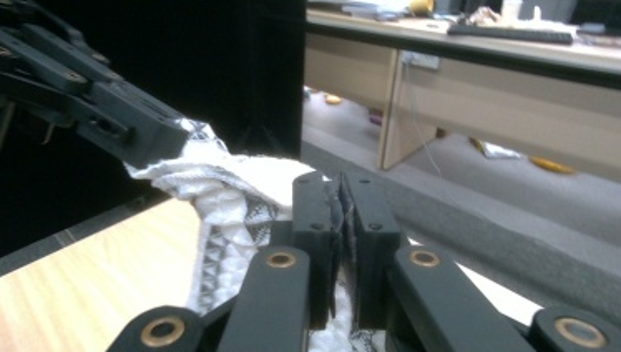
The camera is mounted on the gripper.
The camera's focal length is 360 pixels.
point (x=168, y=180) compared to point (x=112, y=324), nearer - point (x=168, y=180)
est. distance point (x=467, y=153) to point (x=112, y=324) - 7 feet
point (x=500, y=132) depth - 5 feet
